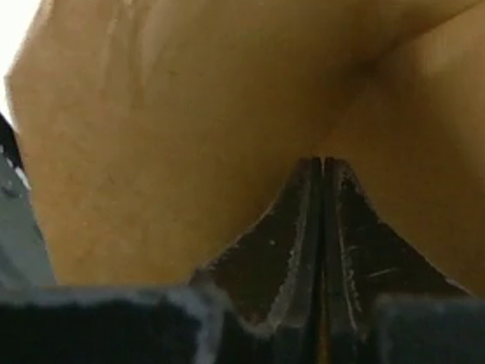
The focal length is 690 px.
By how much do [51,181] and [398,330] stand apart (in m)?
0.095

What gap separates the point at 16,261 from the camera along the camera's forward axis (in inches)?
15.83

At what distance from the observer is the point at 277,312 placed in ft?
0.237

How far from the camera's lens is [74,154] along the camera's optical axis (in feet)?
0.398

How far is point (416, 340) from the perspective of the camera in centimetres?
3.4

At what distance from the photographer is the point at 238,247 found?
9.7 cm

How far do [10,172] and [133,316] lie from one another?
36.8 cm

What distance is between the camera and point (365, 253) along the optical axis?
0.303 ft

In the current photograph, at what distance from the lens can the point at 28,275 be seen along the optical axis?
403mm

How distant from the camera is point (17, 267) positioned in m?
0.403

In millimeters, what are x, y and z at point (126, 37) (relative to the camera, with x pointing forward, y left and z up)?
(118, 20, 25)

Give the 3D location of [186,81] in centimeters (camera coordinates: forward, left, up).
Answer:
(12.8, 1.1, 1.9)

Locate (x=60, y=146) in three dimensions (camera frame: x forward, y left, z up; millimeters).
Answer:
(120, 31, 7)

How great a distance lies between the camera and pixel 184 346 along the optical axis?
3.5 cm
